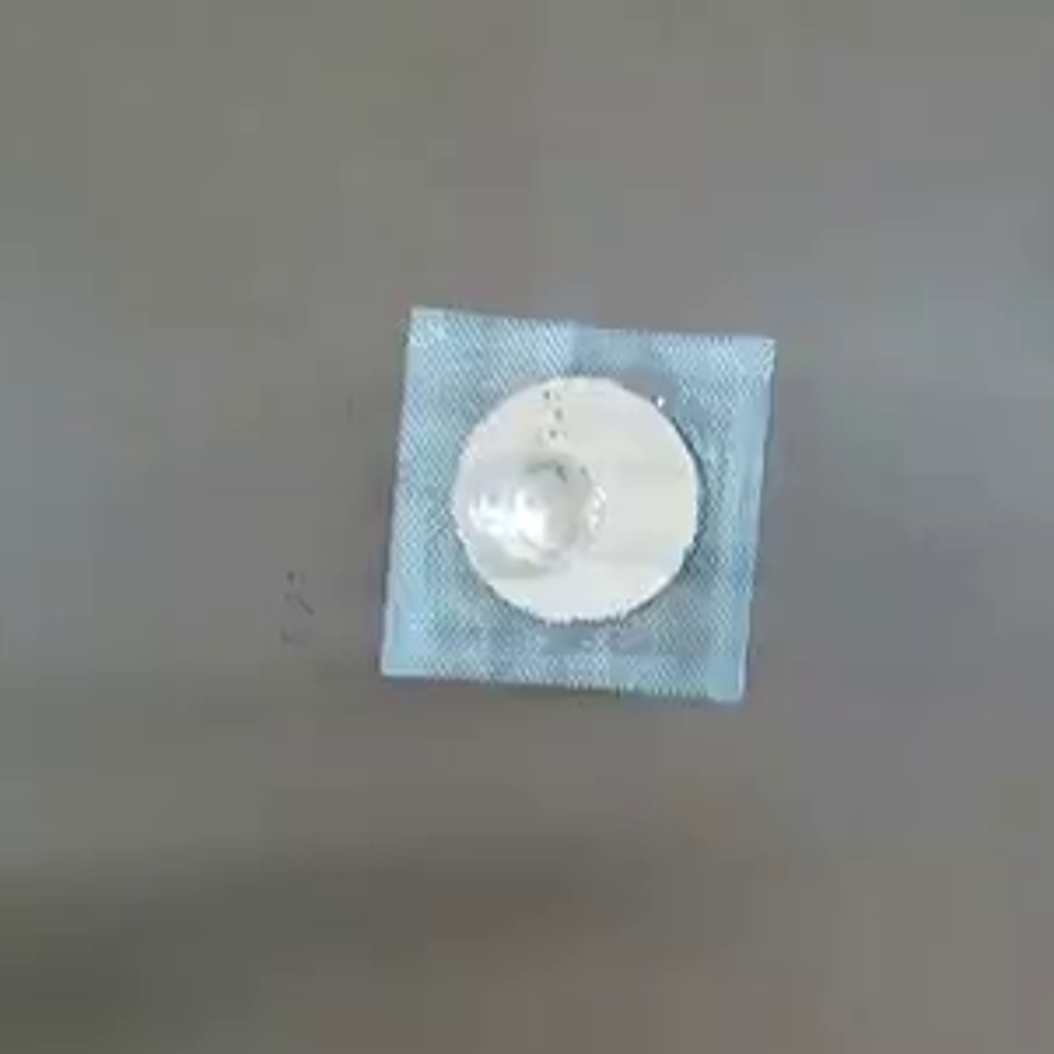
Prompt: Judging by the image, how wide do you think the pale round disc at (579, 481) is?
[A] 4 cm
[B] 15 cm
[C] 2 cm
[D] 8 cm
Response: [D]

